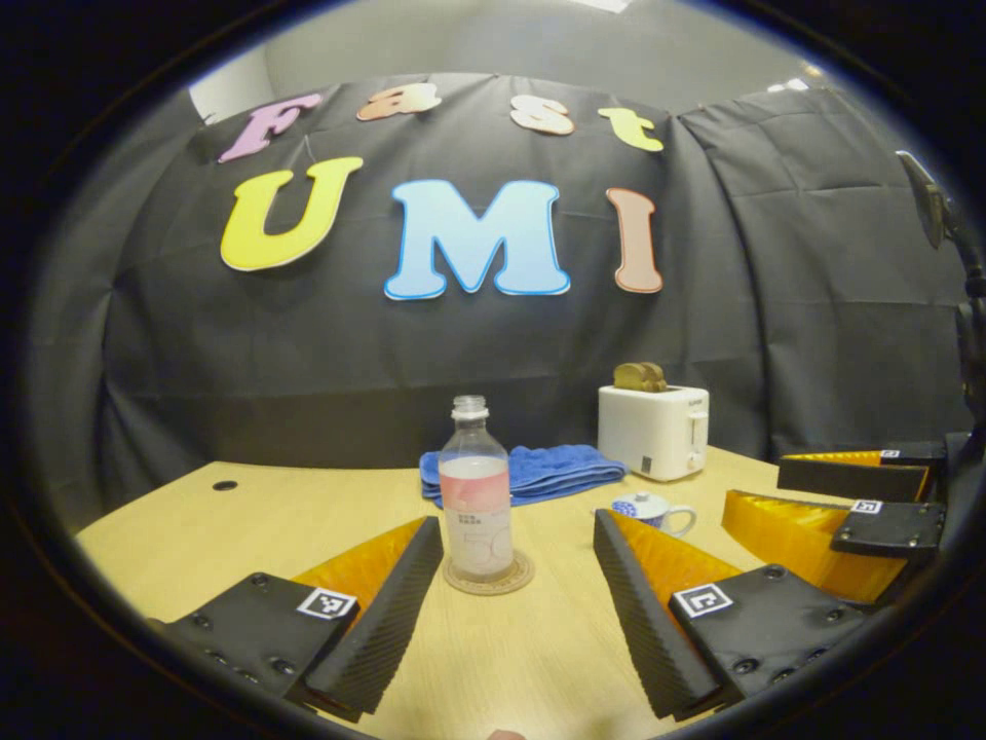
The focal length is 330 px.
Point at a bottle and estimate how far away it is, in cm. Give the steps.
Pixel: (470, 460)
Endpoints: (440, 490), (509, 486)
Size in the image = √((509 − 440)² + (490 − 486)²) = 69 px
Real size ≈ 5.7 cm
Depth = focal length × real size / size in the image = 330 × 5.7 / 69 = 27.3 cm
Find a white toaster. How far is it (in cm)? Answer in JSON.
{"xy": [653, 424], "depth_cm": 50.1}
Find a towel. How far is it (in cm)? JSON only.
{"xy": [557, 471], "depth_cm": 52.9}
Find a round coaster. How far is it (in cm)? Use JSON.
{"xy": [512, 582], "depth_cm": 26.4}
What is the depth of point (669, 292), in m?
0.702
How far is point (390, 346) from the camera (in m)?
0.601
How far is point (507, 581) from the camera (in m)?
0.265
